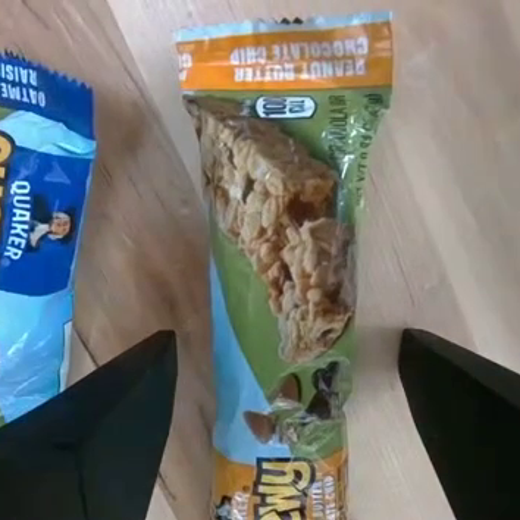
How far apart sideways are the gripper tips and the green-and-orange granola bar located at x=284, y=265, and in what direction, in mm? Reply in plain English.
Estimate: 4 mm to the left.
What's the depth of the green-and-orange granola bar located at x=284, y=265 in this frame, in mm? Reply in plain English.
It's roughly 76 mm from the lens.
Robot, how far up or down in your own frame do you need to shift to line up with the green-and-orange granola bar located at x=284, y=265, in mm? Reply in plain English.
I'd say 29 mm up.
